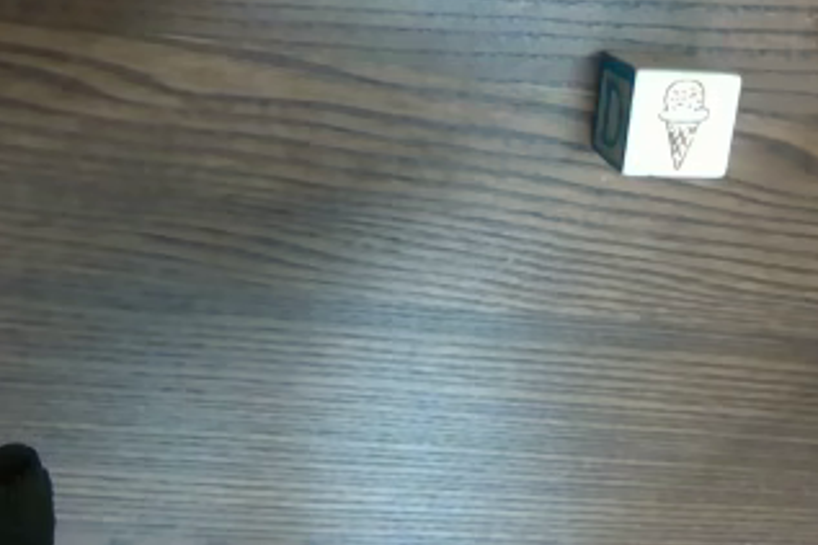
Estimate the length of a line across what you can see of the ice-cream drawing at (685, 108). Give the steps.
Actual span ≈ 2.1 cm
Edge pixels: (685, 81), (685, 158)
Span in the image = 158 - 81 = 77 px
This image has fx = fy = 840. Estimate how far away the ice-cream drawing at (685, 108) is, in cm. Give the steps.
Depth = focal length * actual span / span in the image = 840 * 2.1 / 77 = 22.9 cm
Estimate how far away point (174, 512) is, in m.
0.271
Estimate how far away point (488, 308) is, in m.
0.266
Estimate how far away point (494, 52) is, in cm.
24.0
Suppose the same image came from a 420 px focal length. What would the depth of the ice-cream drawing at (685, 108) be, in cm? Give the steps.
Depth = focal length * actual span / span in the image = 420 * 2.1 / 77 = 11.5 cm
